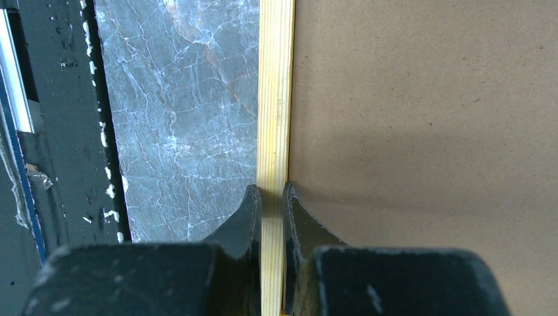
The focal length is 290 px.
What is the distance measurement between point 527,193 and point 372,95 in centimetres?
9.1

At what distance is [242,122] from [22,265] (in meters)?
0.193

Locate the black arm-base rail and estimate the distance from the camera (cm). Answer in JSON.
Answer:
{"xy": [59, 131], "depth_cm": 17.3}

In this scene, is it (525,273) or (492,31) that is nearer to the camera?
(492,31)

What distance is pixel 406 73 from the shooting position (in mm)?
132

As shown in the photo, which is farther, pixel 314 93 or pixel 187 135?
pixel 187 135

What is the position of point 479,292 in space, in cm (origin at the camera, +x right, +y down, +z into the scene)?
(2.3, 1.5, 3.2)

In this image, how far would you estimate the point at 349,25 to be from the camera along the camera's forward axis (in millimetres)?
130

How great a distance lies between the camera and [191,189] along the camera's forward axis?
172mm

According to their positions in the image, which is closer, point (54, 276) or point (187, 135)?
point (54, 276)

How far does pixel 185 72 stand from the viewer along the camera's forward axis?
0.155 m

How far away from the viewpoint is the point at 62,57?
16.2 cm

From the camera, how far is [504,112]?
13.1 cm

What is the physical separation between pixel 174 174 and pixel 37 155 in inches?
3.61

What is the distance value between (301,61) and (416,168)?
0.078 m

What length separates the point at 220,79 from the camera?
0.154m

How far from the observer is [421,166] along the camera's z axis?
142mm

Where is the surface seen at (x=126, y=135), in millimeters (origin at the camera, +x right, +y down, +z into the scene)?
(-91, -14, 169)

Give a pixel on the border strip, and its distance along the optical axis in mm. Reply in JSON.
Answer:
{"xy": [276, 99], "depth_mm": 134}
